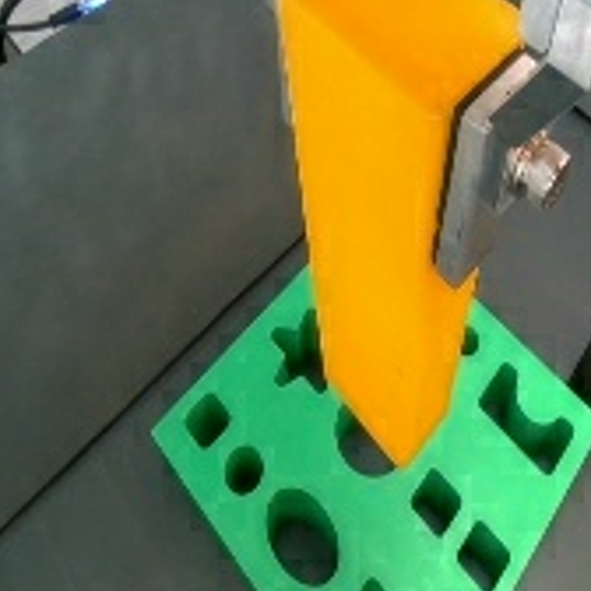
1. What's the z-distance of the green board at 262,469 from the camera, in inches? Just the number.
15.5
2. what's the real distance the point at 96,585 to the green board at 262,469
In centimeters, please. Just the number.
12.9
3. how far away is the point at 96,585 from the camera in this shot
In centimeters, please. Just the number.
39.7
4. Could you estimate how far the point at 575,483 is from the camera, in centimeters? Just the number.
40.1
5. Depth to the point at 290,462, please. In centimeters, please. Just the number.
37.3
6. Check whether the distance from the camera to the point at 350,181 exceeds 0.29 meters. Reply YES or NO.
NO
